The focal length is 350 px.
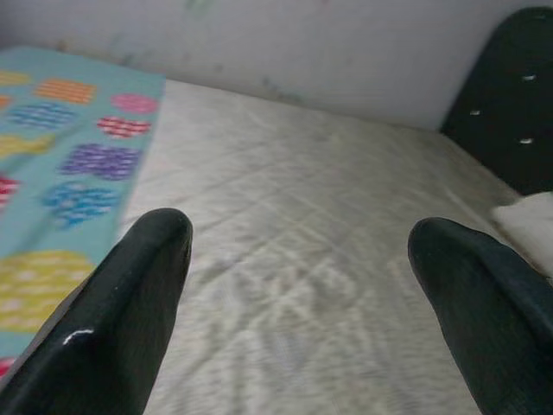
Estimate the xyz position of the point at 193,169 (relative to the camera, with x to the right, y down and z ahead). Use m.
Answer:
(-0.198, -0.085, 0.808)

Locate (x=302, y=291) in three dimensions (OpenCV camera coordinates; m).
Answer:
(0.038, 0.141, 0.587)

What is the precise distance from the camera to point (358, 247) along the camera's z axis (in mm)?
727

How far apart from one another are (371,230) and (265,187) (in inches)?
10.23

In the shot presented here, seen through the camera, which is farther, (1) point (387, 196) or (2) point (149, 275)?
(1) point (387, 196)

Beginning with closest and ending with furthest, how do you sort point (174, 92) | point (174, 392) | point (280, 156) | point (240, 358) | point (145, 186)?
point (174, 392) → point (240, 358) → point (145, 186) → point (280, 156) → point (174, 92)

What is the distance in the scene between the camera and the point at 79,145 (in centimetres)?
75.7

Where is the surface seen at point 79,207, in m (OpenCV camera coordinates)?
(-0.346, 0.000, 0.609)

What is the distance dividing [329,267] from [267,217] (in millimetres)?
168

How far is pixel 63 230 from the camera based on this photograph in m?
0.56

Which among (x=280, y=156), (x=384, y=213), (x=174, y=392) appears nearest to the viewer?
(x=174, y=392)

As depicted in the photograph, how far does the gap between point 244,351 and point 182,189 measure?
381 millimetres

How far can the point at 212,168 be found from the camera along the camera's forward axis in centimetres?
83.4

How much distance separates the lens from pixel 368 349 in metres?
0.53

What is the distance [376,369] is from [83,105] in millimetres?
908

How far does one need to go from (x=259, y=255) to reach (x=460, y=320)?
1.843 feet

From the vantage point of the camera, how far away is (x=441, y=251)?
0.09m

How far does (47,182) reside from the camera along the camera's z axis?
635 millimetres

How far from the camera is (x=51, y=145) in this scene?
72.9 centimetres

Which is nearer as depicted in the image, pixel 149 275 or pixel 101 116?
pixel 149 275

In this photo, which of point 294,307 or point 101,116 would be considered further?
point 101,116

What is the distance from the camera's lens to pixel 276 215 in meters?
0.74

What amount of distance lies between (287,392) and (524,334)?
43.6cm
